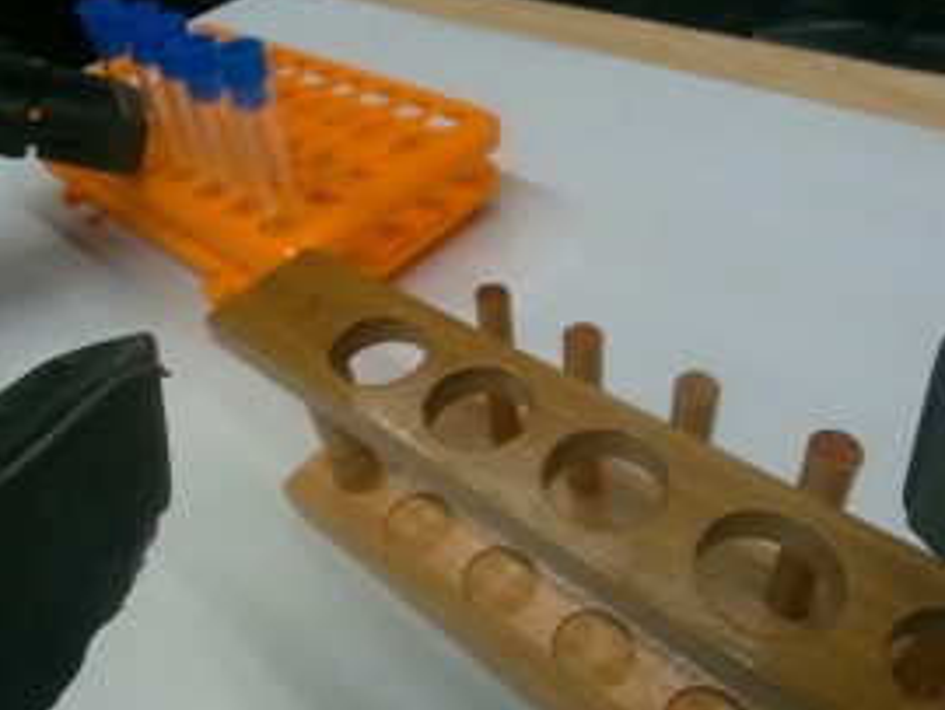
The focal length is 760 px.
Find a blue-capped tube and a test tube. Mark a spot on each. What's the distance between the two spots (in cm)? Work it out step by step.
Blue-capped tube: at (204, 106), depth ≈ 26.4 cm
Test tube: at (243, 57), depth ≈ 23.4 cm
Difference across the image ≈ 2.3 cm
Depth difference = 26.4 - 23.4 = 3.0 cm
Straight-line distance = √(difference across the image² + depth difference²) = √(2.3² + 3.0²) = 3.8 cm
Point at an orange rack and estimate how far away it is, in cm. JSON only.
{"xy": [393, 145], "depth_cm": 32.2}
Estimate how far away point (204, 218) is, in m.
0.292
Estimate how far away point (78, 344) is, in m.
0.322
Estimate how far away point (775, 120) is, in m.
0.383
